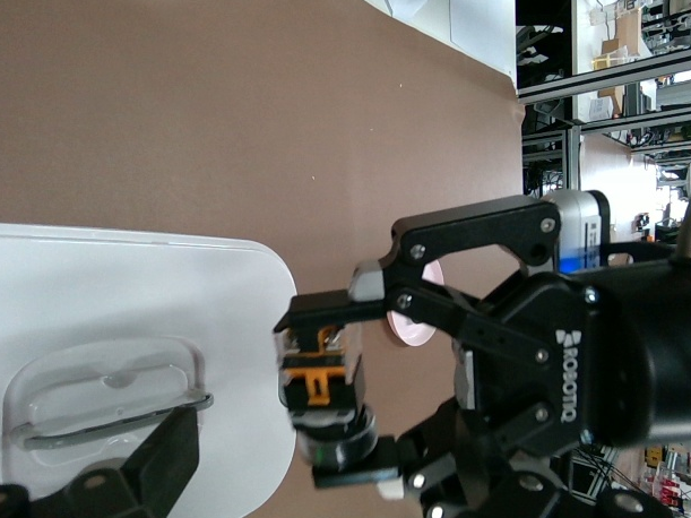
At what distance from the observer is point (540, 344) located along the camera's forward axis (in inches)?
6.43

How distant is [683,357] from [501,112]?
3.674ft

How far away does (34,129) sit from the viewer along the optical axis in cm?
38.4

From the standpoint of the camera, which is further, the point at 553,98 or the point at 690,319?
the point at 553,98

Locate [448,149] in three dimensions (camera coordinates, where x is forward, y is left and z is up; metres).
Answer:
(0.930, -0.219, 0.231)

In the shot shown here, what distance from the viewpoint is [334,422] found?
0.180 metres

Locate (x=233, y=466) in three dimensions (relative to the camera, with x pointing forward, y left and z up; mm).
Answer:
(357, 92, -171)

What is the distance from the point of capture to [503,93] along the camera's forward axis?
3.778 feet

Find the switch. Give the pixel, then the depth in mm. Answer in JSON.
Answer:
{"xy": [321, 390], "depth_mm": 177}

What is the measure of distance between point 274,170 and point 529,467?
19.64 inches

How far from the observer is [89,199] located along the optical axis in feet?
1.367

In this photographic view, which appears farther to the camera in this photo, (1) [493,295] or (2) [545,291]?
(1) [493,295]

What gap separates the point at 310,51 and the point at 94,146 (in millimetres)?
339

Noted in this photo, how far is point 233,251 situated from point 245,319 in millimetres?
57

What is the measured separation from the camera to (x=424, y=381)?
87.4 cm

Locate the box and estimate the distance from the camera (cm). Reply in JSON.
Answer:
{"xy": [124, 292], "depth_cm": 29.3}

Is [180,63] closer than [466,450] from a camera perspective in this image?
No

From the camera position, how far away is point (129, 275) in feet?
0.969

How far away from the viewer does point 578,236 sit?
9.29 inches
